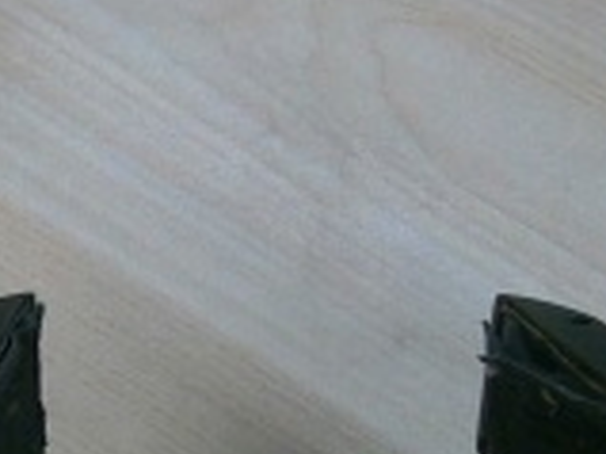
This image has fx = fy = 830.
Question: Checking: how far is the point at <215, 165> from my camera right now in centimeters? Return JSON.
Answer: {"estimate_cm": 15.9}

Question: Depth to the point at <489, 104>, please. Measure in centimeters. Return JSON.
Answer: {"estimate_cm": 16.9}

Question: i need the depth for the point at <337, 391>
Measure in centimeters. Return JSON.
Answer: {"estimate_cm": 14.6}

